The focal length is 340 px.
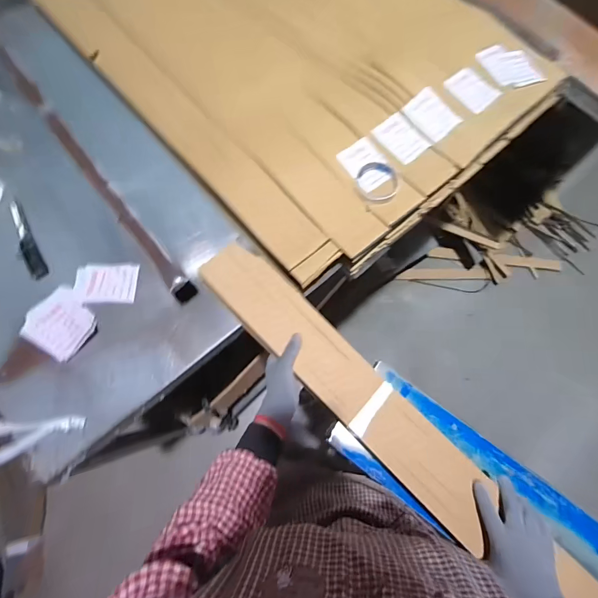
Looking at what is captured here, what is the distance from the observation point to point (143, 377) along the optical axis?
0.609 m

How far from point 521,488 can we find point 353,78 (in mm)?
856

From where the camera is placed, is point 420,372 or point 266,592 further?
point 420,372

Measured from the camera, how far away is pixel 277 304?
600 millimetres

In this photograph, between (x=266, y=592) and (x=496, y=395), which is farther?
(x=496, y=395)

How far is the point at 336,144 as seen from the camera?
687 mm

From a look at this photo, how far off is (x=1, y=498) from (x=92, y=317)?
44.17 inches

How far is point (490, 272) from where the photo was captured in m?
1.535

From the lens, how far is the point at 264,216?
645 millimetres

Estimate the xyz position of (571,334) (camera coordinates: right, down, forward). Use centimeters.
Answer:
(129.2, 16.6, 158.7)

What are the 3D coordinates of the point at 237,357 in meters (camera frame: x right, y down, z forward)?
(-0.237, 0.224, 1.296)

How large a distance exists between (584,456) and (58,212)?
7.190 ft

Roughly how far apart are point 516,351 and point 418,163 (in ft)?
4.445

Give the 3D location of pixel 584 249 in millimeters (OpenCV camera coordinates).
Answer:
(1335, -233, 1568)

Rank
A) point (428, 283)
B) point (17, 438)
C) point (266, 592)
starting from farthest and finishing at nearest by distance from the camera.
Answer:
point (428, 283) > point (17, 438) > point (266, 592)

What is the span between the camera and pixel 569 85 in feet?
2.725

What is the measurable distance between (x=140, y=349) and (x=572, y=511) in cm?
80.0

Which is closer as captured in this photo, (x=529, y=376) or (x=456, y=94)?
(x=456, y=94)

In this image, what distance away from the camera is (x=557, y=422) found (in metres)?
1.566

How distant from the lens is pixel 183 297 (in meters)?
0.614

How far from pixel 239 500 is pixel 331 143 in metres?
0.645

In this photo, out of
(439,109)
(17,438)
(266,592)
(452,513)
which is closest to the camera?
(266,592)

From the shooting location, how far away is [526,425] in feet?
5.162
